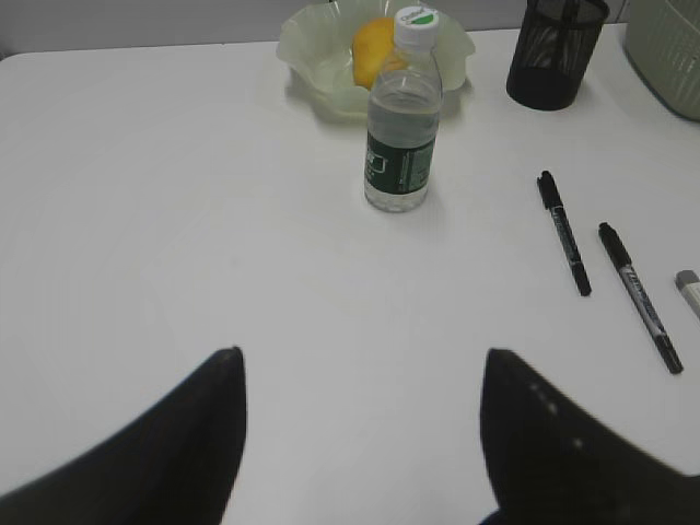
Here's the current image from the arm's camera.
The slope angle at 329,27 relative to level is 51°.
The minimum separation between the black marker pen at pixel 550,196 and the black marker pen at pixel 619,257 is 2.4cm.
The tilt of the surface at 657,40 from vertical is 4°.
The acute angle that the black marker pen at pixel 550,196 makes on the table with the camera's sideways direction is 87°.
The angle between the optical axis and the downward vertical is 39°.
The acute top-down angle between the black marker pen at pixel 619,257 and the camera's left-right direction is 85°.
